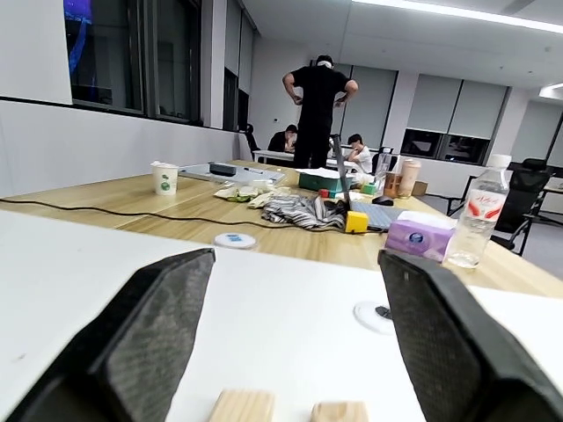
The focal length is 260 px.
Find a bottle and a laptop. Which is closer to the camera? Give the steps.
Bottle: pixel (487, 192), depth: about 49.3 cm
Laptop: pixel (380, 220), depth: about 75.9 cm
Compare the depths: 49.3 < 75.9
Closer to the camera: bottle
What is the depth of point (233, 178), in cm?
108.7
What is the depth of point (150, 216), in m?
0.558
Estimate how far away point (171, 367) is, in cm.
6.9
